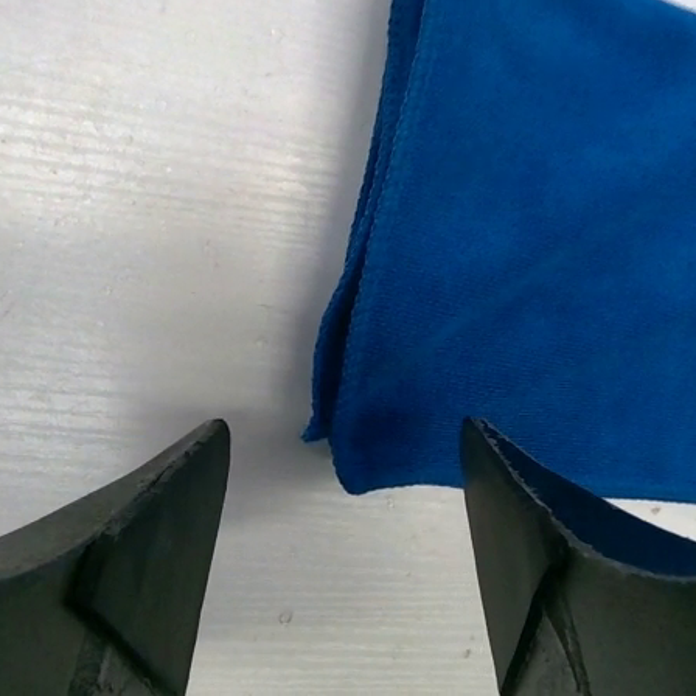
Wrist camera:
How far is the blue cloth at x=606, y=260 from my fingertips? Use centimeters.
The straight-line distance between the gripper tips and the blue cloth at x=606, y=260 is 9.7 centimeters.
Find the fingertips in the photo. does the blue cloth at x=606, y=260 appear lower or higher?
The blue cloth at x=606, y=260 is higher in the photo.
